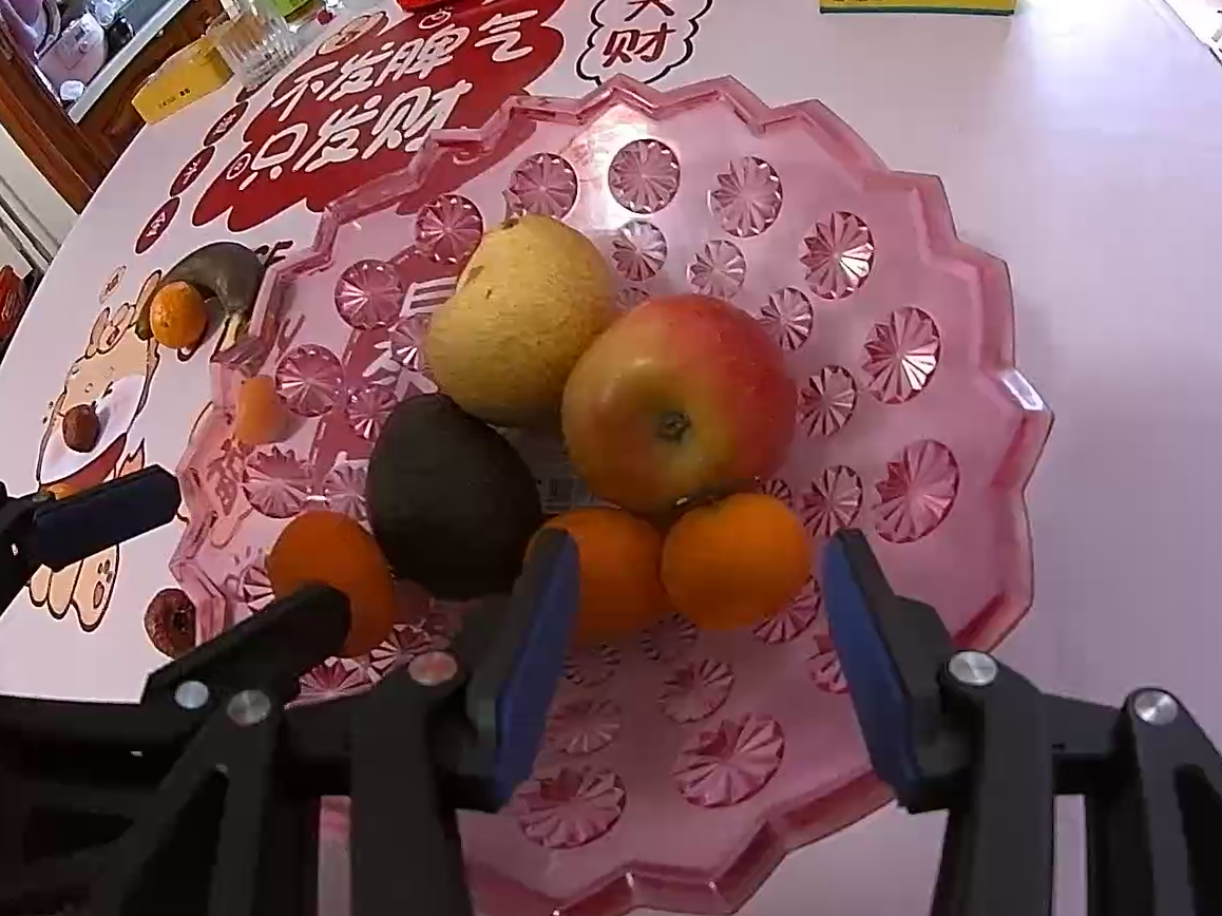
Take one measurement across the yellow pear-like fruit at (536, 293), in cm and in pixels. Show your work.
True span: about 6.7 cm
Opposite edges: (467, 409), (574, 231)
Span in the image = sqrt((574 - 467)^2 + (409 - 231)^2) = 208 px
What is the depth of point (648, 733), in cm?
15.5
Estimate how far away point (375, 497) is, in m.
0.179
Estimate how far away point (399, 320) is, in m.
0.242
